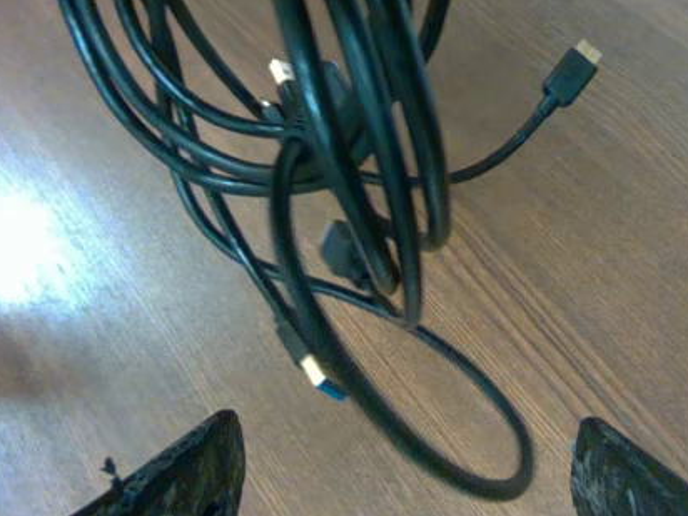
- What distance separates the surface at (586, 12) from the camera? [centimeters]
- 42.6 cm.
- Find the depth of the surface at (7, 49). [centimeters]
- 50.8 cm from the camera.
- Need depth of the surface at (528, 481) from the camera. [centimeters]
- 30.0 cm, roughly.
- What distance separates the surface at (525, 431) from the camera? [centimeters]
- Maybe 31.0 cm.
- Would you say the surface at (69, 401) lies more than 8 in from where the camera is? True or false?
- True
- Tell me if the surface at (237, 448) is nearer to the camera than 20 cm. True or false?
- True
